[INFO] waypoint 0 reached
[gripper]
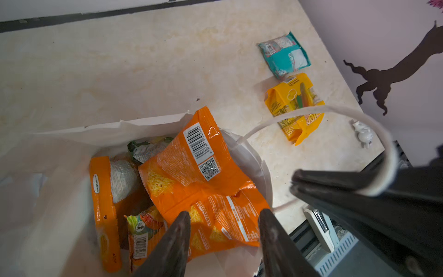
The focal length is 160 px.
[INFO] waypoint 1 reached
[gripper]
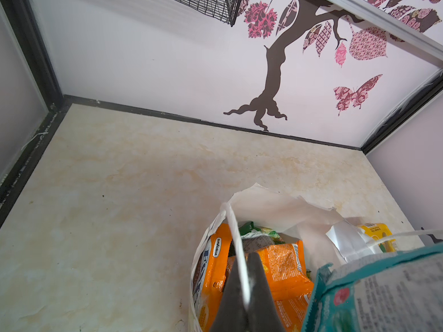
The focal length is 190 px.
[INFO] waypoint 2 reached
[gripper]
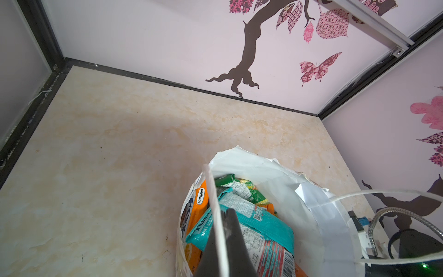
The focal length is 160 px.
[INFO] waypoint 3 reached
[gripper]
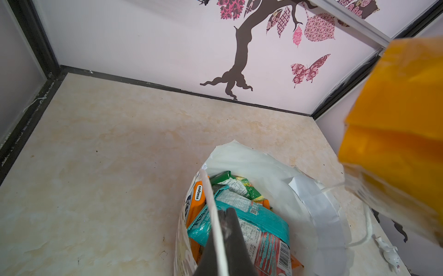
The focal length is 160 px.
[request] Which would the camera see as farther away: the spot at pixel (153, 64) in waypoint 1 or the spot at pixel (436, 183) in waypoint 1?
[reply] Of the pair the spot at pixel (153, 64) in waypoint 1 and the spot at pixel (436, 183) in waypoint 1, the one farther out is the spot at pixel (436, 183) in waypoint 1.
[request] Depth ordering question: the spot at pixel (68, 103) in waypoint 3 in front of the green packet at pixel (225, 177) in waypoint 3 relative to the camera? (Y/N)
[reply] N.
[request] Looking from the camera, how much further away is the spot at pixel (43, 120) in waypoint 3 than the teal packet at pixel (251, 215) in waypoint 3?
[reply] Taking the teal packet at pixel (251, 215) in waypoint 3 as the reference, the spot at pixel (43, 120) in waypoint 3 is farther away by 0.140 meters.
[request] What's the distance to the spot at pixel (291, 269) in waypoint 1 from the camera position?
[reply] The distance from the camera to the spot at pixel (291, 269) in waypoint 1 is 0.266 meters.
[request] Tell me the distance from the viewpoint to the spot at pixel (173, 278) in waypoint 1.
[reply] Seen from the camera, the spot at pixel (173, 278) in waypoint 1 lies at a depth of 0.379 meters.
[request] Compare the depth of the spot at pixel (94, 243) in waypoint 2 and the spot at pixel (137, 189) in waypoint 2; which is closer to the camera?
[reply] Of the spot at pixel (137, 189) in waypoint 2 and the spot at pixel (94, 243) in waypoint 2, the one nearer the lens is the spot at pixel (94, 243) in waypoint 2.
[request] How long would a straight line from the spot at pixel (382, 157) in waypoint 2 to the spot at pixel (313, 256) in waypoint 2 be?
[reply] Going straight from the spot at pixel (382, 157) in waypoint 2 to the spot at pixel (313, 256) in waypoint 2 covers 0.722 meters.
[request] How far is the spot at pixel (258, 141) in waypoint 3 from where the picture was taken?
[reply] The spot at pixel (258, 141) in waypoint 3 lies at roughly 0.618 meters from the camera.
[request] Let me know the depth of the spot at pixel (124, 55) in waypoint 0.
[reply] The spot at pixel (124, 55) in waypoint 0 lies at roughly 0.406 meters from the camera.
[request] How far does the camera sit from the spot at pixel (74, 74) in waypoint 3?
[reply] From where the picture was taken, the spot at pixel (74, 74) in waypoint 3 is about 0.471 meters away.
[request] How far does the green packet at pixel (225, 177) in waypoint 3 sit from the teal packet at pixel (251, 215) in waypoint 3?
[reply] The teal packet at pixel (251, 215) in waypoint 3 and the green packet at pixel (225, 177) in waypoint 3 sit about 0.070 meters from each other.
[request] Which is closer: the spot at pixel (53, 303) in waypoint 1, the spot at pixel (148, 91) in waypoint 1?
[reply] Comparing the spot at pixel (53, 303) in waypoint 1 and the spot at pixel (148, 91) in waypoint 1, the smaller distance from the camera belongs to the spot at pixel (53, 303) in waypoint 1.
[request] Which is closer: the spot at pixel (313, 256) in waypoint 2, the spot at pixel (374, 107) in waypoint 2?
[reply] Comparing the spot at pixel (313, 256) in waypoint 2 with the spot at pixel (374, 107) in waypoint 2, the nearer to the camera is the spot at pixel (313, 256) in waypoint 2.
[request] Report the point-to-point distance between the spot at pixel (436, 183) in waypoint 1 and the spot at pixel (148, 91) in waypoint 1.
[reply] As the crow flies, the spot at pixel (436, 183) in waypoint 1 to the spot at pixel (148, 91) in waypoint 1 is 1.035 meters.
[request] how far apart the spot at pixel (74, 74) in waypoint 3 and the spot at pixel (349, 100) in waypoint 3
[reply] The straight-line distance between the spot at pixel (74, 74) in waypoint 3 and the spot at pixel (349, 100) in waypoint 3 is 1.159 meters.
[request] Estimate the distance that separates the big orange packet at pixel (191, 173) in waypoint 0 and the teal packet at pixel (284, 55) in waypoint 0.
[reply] The distance separating the big orange packet at pixel (191, 173) in waypoint 0 and the teal packet at pixel (284, 55) in waypoint 0 is roughly 0.509 meters.
